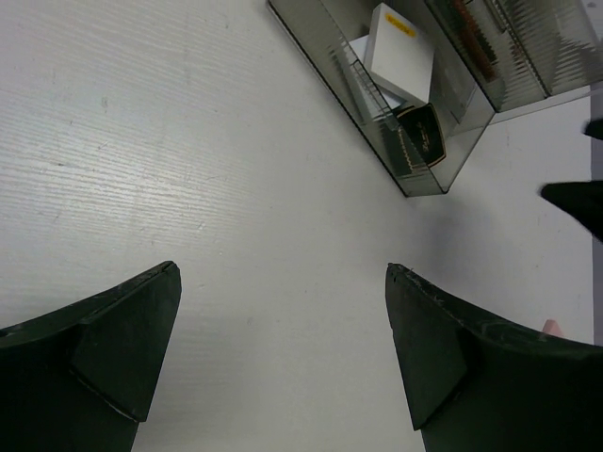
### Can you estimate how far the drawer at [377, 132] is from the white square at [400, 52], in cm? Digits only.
8.4

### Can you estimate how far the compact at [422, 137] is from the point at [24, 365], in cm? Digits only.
38.7

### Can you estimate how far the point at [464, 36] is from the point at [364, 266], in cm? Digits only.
24.3

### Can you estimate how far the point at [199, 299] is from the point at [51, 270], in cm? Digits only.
9.7

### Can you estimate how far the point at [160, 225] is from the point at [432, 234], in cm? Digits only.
29.8

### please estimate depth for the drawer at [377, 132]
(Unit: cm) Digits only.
35.5

